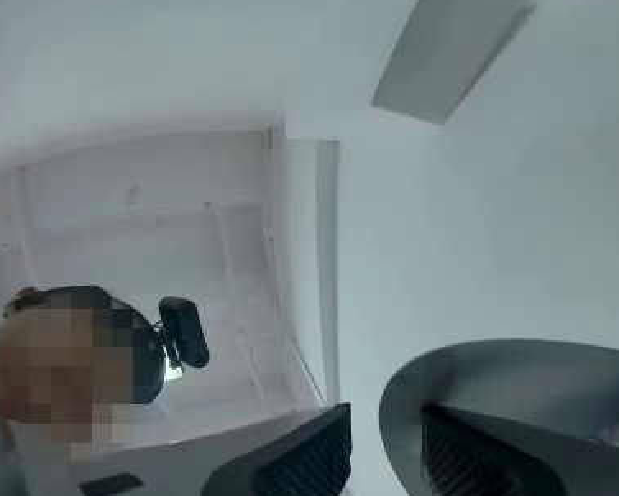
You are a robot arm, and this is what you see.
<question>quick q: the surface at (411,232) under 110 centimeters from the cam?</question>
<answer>yes</answer>
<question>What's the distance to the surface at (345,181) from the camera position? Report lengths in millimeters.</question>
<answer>727 millimeters</answer>
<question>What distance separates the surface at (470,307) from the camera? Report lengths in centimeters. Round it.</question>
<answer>32 centimeters</answer>
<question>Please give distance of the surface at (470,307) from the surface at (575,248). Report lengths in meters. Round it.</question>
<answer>0.18 meters</answer>
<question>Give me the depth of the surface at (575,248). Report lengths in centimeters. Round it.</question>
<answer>17 centimeters</answer>
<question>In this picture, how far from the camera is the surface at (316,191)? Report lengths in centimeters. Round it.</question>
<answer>80 centimeters</answer>
